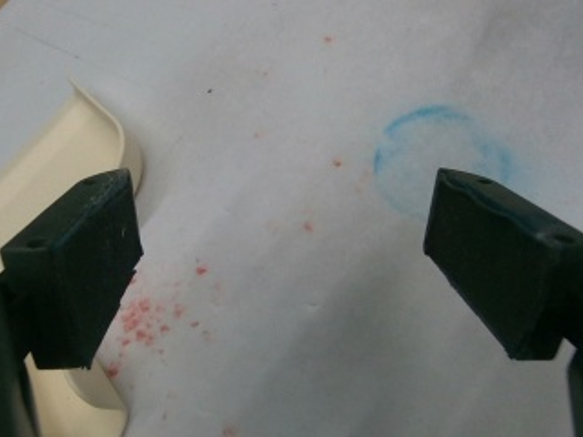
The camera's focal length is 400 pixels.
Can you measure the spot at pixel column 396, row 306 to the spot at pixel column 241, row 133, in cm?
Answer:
Close to 10.3 centimetres.
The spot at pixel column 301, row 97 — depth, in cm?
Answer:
The spot at pixel column 301, row 97 sits about 18.1 centimetres away.
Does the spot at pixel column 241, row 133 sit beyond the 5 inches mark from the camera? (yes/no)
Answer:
Yes
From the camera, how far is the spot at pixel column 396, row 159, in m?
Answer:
Close to 0.154 metres.
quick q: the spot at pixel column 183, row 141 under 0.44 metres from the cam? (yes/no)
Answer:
Yes
